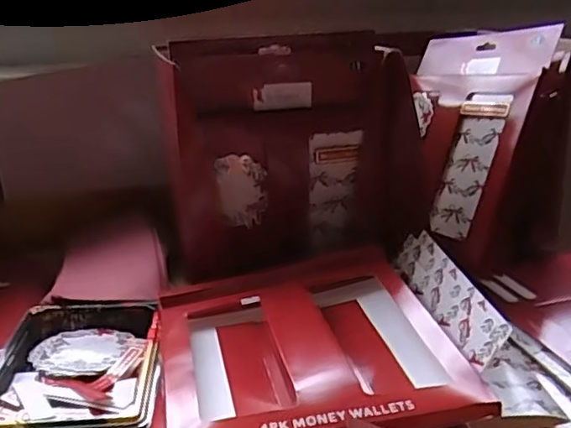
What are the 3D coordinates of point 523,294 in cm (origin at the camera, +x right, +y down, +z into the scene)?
(22.8, 7.8, 57.9)

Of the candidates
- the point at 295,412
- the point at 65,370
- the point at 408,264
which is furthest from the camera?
the point at 408,264

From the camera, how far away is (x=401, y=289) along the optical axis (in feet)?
1.570

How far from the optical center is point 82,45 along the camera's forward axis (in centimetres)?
83.3

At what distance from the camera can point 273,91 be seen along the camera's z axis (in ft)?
1.815

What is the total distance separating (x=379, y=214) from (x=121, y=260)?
0.265 metres

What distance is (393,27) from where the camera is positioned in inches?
34.85

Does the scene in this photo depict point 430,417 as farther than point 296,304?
No

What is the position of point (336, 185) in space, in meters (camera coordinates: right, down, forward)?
(0.049, -0.027, 0.587)

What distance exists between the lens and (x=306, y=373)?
0.377 metres

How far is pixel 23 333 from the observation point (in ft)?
1.598

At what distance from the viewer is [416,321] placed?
44.6cm

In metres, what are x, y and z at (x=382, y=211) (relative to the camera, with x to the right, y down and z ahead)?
(0.095, -0.003, 0.593)

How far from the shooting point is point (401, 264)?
0.535 m

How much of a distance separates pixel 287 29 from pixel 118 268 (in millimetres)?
478

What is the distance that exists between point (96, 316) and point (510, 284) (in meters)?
0.391

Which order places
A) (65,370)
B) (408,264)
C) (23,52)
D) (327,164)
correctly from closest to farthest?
(65,370) → (408,264) → (327,164) → (23,52)

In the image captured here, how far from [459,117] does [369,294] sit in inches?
9.46

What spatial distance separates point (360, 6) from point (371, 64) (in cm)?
36.3

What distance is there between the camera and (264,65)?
0.548m

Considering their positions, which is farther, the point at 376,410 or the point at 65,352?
the point at 65,352

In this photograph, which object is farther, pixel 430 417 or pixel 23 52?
pixel 23 52

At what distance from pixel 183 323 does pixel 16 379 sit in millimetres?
124
